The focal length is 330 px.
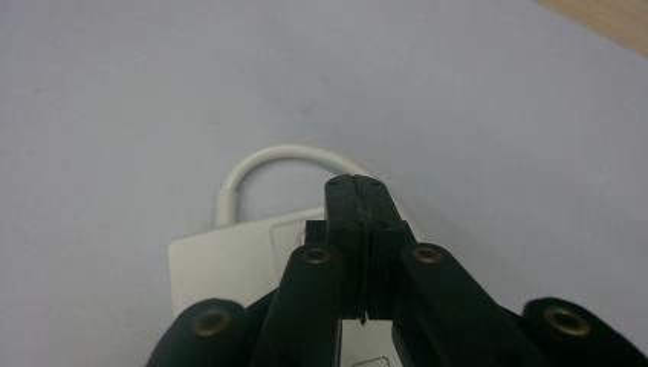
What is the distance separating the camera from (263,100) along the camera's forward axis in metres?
0.179

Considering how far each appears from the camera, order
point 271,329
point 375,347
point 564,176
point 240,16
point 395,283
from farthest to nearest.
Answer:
point 240,16, point 564,176, point 375,347, point 395,283, point 271,329

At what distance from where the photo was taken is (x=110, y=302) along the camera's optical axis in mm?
149

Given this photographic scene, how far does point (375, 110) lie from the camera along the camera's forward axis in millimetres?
176

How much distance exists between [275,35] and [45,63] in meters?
0.134

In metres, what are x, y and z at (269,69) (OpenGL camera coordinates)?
(-0.030, 0.063, -0.185)

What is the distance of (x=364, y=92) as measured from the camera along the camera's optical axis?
17.9 cm

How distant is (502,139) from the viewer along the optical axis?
0.553ft

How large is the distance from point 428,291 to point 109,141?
179 mm

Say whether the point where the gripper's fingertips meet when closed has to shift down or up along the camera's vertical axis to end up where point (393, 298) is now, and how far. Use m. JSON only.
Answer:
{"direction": "down", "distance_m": 0.020}

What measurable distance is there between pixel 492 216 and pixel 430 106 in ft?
0.210

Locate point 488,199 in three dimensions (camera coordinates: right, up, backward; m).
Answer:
(0.079, -0.008, -0.160)

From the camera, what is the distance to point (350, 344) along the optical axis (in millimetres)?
119

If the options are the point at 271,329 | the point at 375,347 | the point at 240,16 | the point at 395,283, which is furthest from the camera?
the point at 240,16

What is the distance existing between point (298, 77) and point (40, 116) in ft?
0.468

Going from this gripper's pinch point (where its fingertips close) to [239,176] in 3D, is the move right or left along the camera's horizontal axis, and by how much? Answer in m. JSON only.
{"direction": "left", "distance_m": 0.049}

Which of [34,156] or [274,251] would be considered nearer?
[274,251]

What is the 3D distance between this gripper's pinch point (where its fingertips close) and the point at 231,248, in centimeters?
5.2

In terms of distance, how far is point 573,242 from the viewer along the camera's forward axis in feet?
0.500

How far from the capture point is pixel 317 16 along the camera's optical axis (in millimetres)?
196

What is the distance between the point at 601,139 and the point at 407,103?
0.325ft

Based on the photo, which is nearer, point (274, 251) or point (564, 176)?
point (274, 251)

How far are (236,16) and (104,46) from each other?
0.079 m

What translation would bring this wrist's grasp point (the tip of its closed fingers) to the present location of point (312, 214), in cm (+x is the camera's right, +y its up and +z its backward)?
(-1.3, -0.6, -2.0)

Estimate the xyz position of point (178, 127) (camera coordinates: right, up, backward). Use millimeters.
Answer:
(-77, 29, -176)

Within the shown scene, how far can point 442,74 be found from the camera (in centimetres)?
18.1

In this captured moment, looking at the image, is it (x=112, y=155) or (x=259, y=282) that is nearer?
(x=259, y=282)
